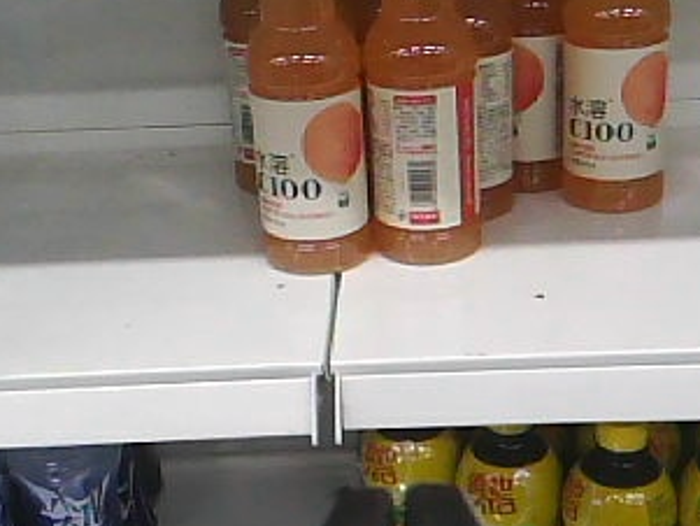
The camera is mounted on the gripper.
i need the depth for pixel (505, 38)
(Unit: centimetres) 67.3cm from the camera.
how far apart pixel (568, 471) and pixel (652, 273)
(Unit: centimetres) They're about 15.1cm apart.
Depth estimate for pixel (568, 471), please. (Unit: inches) I'd say 28.0in.
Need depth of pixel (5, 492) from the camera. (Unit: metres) Looks like 0.746m.
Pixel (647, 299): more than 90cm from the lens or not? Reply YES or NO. NO
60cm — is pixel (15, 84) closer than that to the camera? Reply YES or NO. NO
